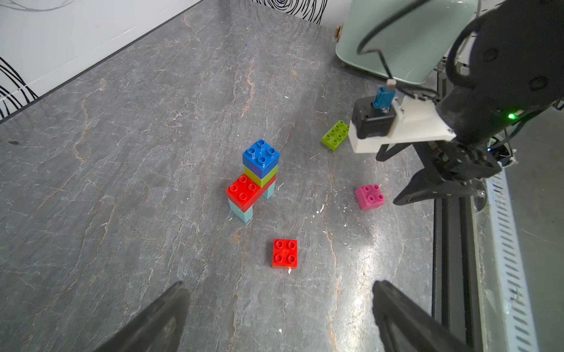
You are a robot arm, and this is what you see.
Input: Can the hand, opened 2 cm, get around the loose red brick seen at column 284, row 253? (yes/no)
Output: no
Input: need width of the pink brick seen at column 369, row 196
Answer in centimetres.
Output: 3.8 cm
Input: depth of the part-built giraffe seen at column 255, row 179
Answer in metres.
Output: 0.246 m
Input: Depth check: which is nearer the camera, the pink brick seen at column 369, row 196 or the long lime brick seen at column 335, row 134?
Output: the pink brick
